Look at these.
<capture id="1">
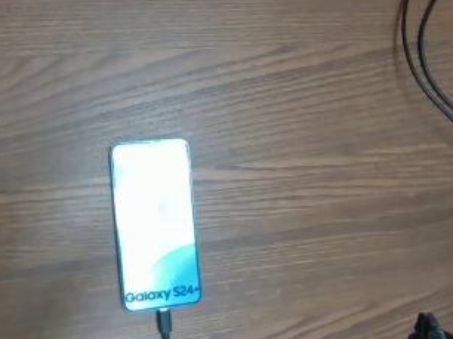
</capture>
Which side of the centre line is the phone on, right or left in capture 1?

left

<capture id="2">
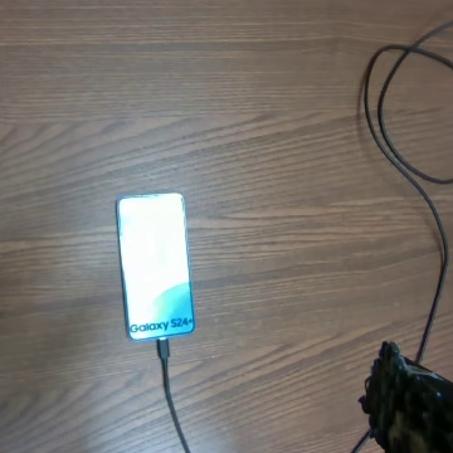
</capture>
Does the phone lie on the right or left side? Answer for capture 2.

left

